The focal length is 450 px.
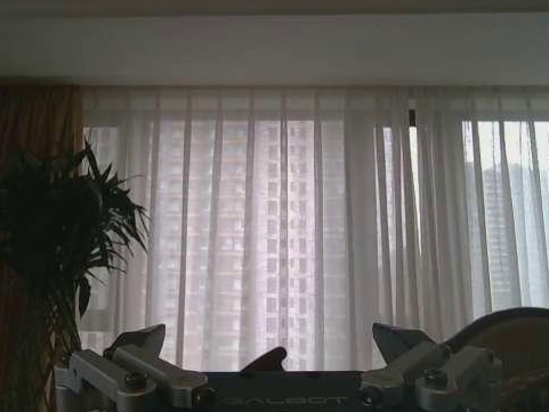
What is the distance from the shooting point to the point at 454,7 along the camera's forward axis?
1.879m

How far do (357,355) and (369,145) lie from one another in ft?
3.924

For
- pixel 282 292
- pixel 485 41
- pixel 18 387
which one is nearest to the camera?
pixel 18 387

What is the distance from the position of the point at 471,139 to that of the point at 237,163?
1384 millimetres

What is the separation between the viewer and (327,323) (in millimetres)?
2464

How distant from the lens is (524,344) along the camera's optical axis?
6.047ft

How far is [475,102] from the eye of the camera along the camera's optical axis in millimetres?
2788

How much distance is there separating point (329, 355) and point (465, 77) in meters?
1.670

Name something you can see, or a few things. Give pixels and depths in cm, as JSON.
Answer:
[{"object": "sheer curtains", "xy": [337, 236], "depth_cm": 256.9}, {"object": "tall leafy plant", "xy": [53, 225], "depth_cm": 172.3}]

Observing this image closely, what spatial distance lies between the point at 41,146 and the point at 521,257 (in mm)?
2765

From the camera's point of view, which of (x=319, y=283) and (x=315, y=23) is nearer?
(x=315, y=23)

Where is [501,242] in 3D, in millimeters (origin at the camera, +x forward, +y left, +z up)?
(2610, -1282, -210)

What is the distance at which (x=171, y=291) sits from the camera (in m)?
2.474

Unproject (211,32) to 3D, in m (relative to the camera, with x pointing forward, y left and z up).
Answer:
(2.011, 0.279, 0.764)

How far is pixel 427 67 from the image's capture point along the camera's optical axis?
7.846 feet

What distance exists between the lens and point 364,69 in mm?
2400

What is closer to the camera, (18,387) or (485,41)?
(18,387)

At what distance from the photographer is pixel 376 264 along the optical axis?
2.544 m
